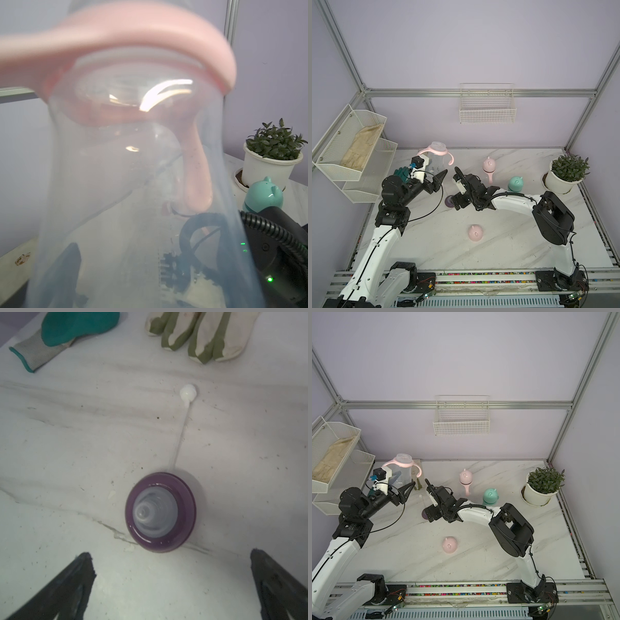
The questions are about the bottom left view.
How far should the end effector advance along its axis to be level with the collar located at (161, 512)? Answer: Around 4.9 centimeters
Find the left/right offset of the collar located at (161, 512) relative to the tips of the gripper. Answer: Left 0.8 centimeters
